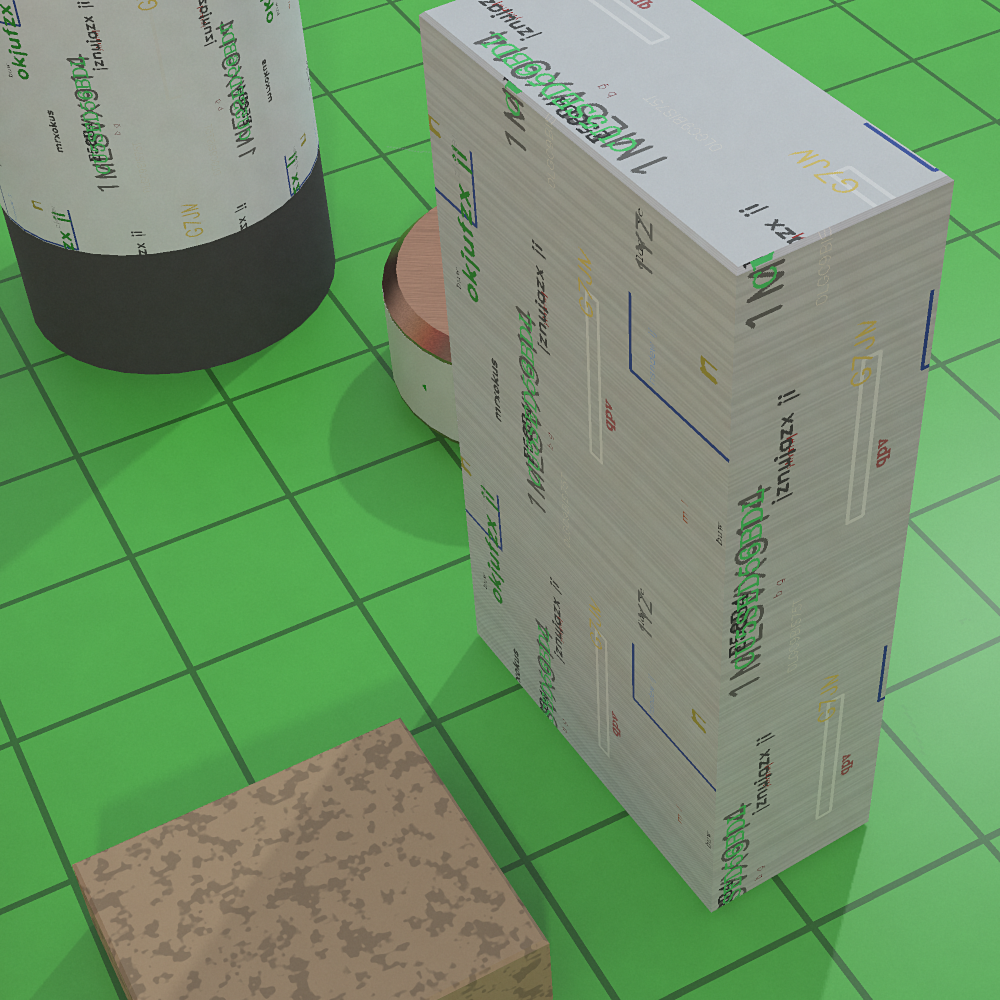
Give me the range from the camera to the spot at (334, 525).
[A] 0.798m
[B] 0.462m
[B]
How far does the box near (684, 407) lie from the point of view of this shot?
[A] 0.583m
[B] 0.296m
[B]
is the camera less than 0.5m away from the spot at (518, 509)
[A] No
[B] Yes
[B]
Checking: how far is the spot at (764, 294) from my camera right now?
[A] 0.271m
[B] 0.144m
[A]
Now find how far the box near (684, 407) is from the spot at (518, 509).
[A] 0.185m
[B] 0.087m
[B]
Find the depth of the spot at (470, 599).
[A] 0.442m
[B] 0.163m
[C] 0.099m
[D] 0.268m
[A]
